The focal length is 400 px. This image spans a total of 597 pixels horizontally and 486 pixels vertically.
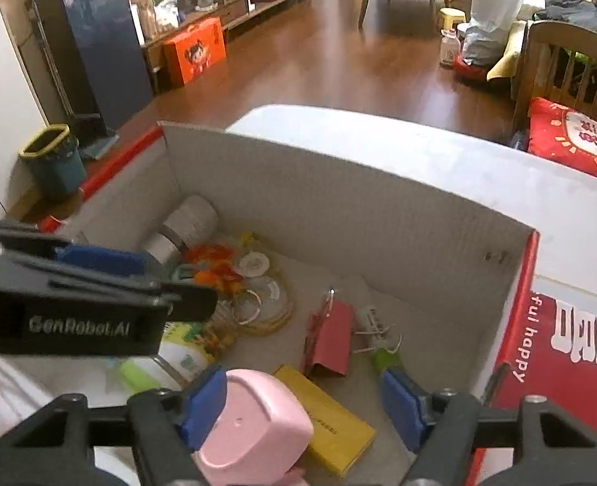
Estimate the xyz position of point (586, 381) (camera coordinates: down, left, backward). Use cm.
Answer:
(9.4, -20.7, -22.4)

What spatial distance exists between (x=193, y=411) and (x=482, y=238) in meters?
0.180

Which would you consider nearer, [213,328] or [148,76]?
[213,328]

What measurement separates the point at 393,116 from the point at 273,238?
1708 mm

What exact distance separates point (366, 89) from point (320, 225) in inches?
78.06

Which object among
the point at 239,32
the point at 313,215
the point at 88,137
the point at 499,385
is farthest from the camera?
the point at 239,32

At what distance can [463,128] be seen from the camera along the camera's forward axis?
68.86 inches

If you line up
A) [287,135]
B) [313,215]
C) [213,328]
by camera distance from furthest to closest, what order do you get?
[287,135] → [313,215] → [213,328]

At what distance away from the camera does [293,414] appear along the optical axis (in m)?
0.190

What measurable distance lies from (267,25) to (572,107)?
246.9 cm

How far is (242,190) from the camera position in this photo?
296 mm

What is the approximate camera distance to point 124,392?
0.249m

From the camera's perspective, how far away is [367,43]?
2.534 meters

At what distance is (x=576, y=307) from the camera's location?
267mm

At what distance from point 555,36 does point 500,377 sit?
1076 mm

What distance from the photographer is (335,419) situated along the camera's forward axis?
0.201 metres

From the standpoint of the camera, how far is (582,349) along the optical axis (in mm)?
241

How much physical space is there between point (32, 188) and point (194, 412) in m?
1.960

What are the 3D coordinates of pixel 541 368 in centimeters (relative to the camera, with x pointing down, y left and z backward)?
(8.4, -17.1, -23.7)

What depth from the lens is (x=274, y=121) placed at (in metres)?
0.477

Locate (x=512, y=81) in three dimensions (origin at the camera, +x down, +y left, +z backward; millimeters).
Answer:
(-779, -991, -1603)

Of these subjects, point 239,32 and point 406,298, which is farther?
point 239,32

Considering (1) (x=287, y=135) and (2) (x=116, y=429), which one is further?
(1) (x=287, y=135)
